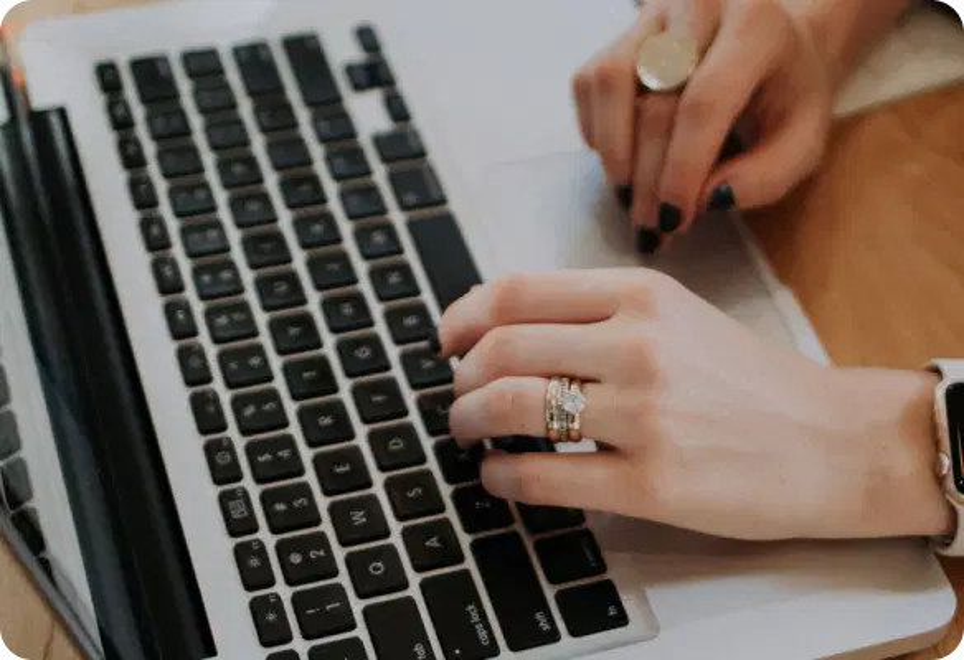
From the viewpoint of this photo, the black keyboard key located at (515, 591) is 66cm away.
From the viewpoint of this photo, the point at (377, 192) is 77cm away.
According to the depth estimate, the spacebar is 75cm from the camera.
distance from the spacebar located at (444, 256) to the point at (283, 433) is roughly 10cm
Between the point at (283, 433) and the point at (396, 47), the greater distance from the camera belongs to the point at (396, 47).
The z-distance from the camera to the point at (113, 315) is 73cm.
